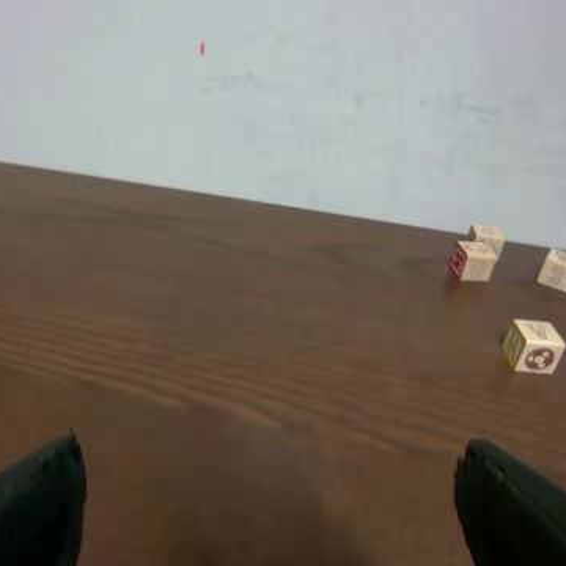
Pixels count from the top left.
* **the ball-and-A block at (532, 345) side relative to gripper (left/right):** Right.
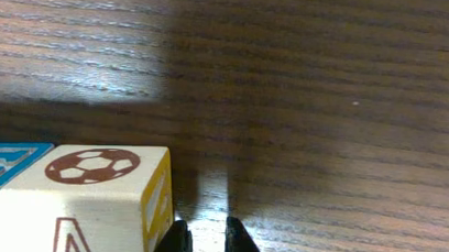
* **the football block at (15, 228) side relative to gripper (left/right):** Left.
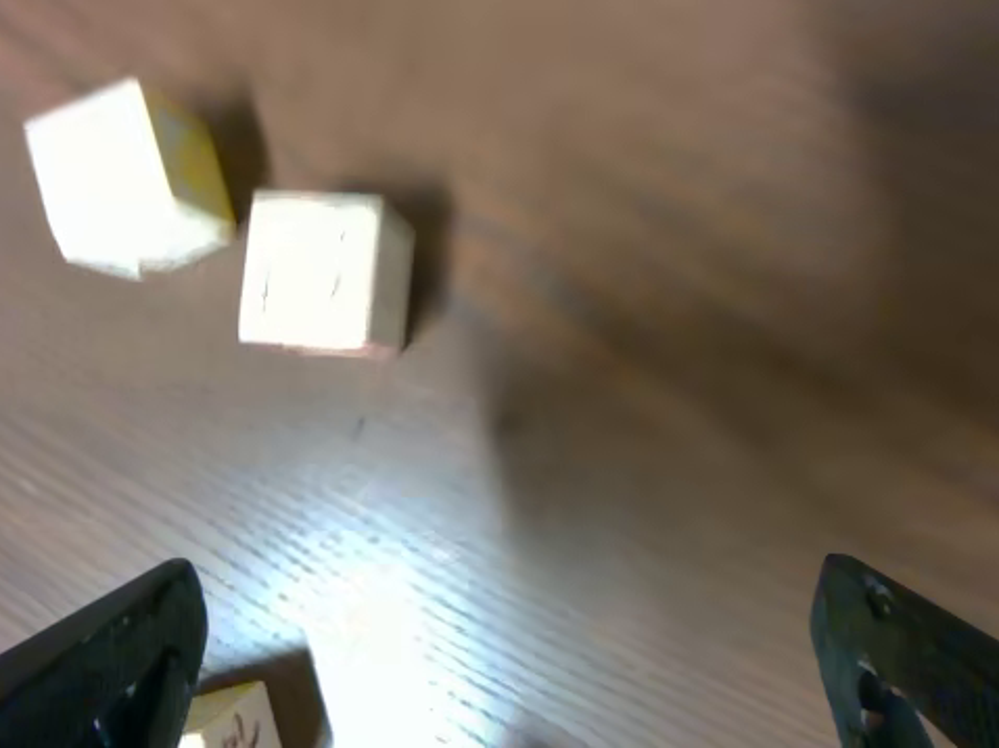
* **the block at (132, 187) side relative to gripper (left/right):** Left.
